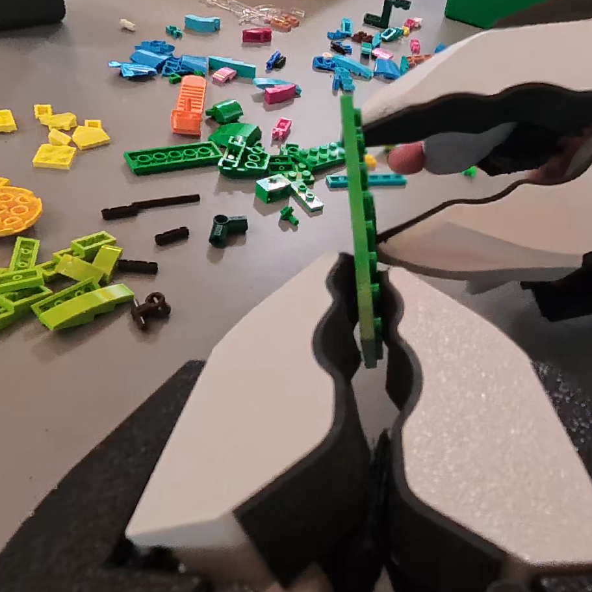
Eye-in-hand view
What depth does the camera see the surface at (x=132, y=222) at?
About 25.8 centimetres
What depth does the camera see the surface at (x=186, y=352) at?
About 20.7 centimetres
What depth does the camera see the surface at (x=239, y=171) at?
About 28.8 centimetres
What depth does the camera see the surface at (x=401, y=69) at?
About 41.4 centimetres
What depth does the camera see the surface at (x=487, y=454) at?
About 7.3 centimetres
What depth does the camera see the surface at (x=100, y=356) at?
About 20.2 centimetres
